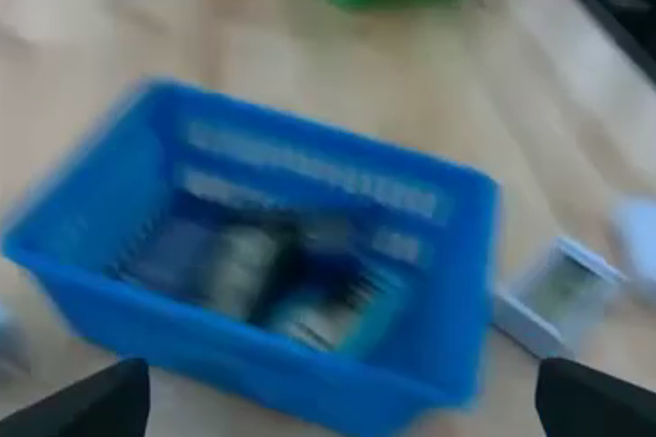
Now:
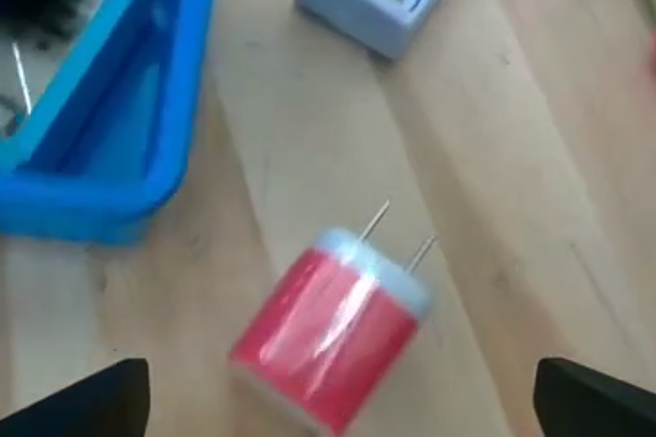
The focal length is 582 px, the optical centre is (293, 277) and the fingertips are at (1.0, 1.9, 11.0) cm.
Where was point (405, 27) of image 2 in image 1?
[563, 346]
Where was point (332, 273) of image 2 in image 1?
out of view
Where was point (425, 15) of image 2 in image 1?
[574, 341]
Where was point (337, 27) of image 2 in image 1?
[517, 340]
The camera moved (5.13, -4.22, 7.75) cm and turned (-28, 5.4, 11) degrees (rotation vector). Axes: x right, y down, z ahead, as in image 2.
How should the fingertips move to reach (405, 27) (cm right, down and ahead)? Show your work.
Match in image 1: (563, 346)
Lens distortion: small
Without the rotation = (563, 346) rotated by (28, -5.4, -11) degrees = (498, 3)
Shift in x = 498 - 405 = 93 px
Pixels from centre = 498 - 293 = 205 px
Depth = (focal length × move right - pixels from centre × move ahead) / shift = (582 × 5.13 - 205 × 7.75) / 93 = (2985.66 - 1588.75) / 93 = 1396.91 / 93 = 15.0 cm
Right of the camera = (x - centre x) × depth / focal length = (405 - 293) × 15.0 / 582 = 2.9 cm
Down from the camera = (y - centre y) × depth / focal length = (27 - 277) × 15.0 / 582 = -6.4 cm
From the fingertips = (right, down, depth) - fingertips = (2.9, -6.4, 15.0) - (1.0, 1.9, 11.0) = (1.9, -8.3, 4.0) cm
If I closed now, would that point be between the fingertips? no
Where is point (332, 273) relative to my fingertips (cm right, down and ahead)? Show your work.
Match in image 1: out of view, so can't triangulate
Depth by eye ≈ 11.4 cm
Right of the camera = (x - centre x) × depth / focal length = (332 - 293) × 11.4 / 582 = 0.8 cm
Down from the camera = (y - centre y) × depth / focal length = (273 - 277) × 11.4 / 582 = -0.1 cm
From the fingertips = (right, down, depth) - fingertips = (0.8, -0.1, 11.4) - (1.0, 1.9, 11.0) = (-0.2, -2.0, 0.4) cm
If I closed now, would that point be between the fingertips? maybe
